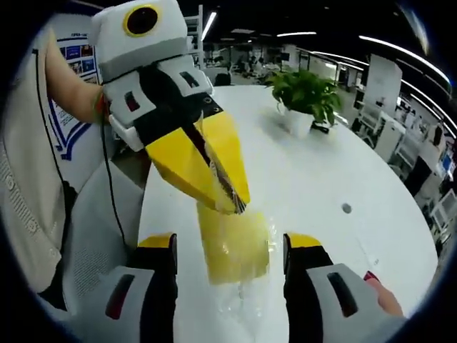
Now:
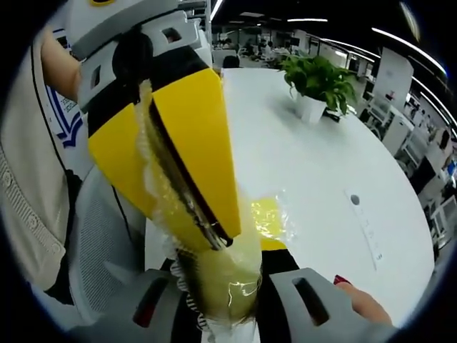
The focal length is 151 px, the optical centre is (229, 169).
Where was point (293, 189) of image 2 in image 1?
[282, 202]
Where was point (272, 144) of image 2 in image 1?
[261, 160]
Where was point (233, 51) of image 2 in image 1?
[224, 69]
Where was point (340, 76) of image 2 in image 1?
[326, 88]
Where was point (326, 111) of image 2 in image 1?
[314, 123]
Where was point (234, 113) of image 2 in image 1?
hidden
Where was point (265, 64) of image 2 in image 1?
[256, 81]
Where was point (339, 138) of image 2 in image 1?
[329, 150]
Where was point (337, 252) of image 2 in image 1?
hidden
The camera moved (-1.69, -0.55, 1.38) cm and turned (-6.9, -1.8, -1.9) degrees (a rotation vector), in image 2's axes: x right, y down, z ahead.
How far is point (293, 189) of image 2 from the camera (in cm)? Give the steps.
Same point in image 1: (282, 202)
Lens distortion: small
Corrected for the turn = (282, 202) rotated by (6.9, 1.8, 1.9) degrees = (285, 185)
Parallax in x = 285 − 293 = -8 px, too small to triangulate
Depth by eye ≈ 38.1 cm
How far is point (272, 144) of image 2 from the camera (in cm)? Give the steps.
Same point in image 1: (261, 160)
Lens distortion: small
Corrected for the turn = (261, 160) rotated by (6.9, 1.8, 1.9) degrees = (267, 143)
Parallax in x = 267 − 272 = -5 px, too small to triangulate
Depth by eye ≈ 50.5 cm
